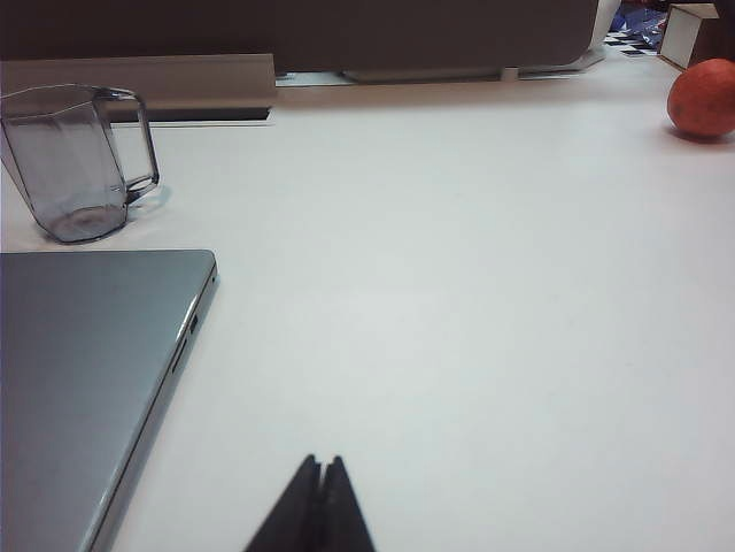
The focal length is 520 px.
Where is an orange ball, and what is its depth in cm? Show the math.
Position in the image: (703, 97)
Opposite edges: (700, 62), (700, 137)
Span in pixels = 137 - 62 = 75 px
Real span ~ 7.3 cm
Depth = focal length * real span / span in pixels = 520 * 7.3 / 75 = 50.6 cm
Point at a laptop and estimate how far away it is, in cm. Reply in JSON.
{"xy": [86, 368], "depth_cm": 26.9}
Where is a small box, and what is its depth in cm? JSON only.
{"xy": [695, 32], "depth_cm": 73.0}
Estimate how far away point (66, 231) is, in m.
0.398
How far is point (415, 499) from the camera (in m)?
0.228
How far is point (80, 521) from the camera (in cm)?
20.3
